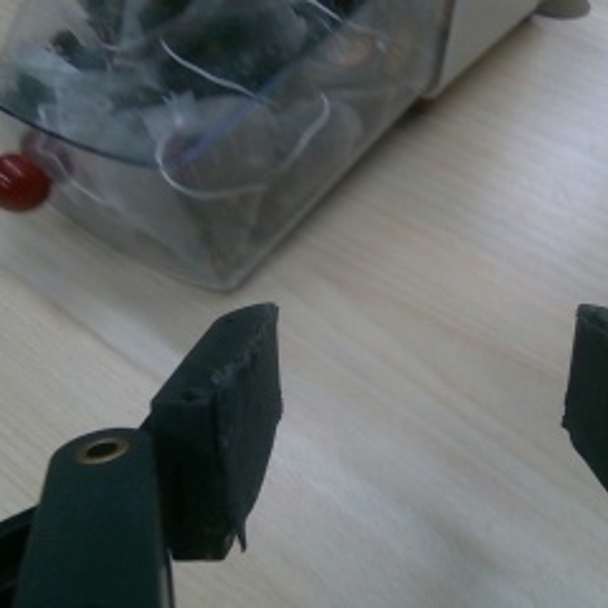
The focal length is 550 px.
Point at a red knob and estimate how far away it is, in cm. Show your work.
Location: (13, 178)
Endpoints: (16, 155), (16, 211)
Size in the image = 211 − 155 = 56 px
Physical size ≈ 1.6 cm
Distance = focal length × physical size / size in the image = 550 × 1.6 / 56 = 15.7 cm
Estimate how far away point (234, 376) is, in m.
0.076
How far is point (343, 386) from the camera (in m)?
0.166
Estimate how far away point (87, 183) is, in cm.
15.2
